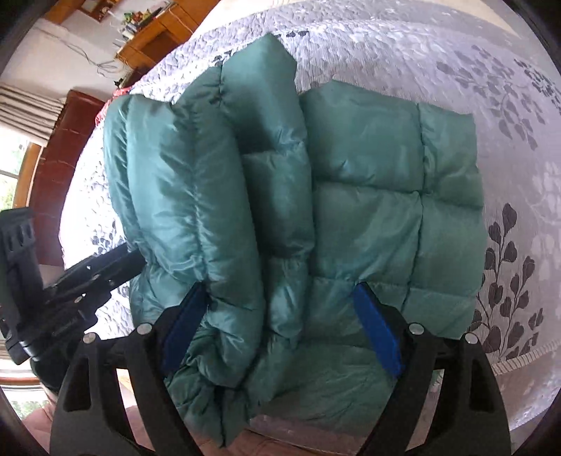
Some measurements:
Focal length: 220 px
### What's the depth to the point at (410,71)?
7.2 inches

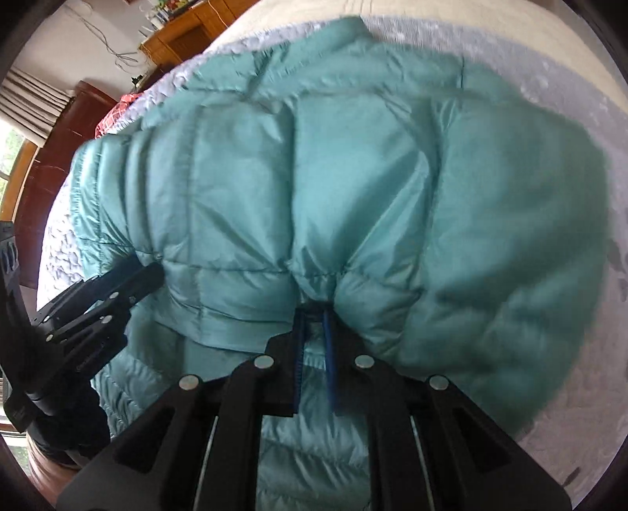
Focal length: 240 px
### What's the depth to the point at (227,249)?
5.2 inches

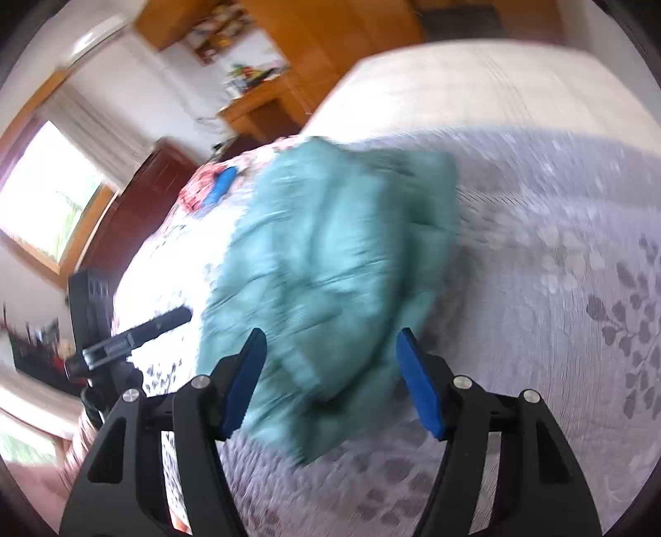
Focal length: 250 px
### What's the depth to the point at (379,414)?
6.3 inches

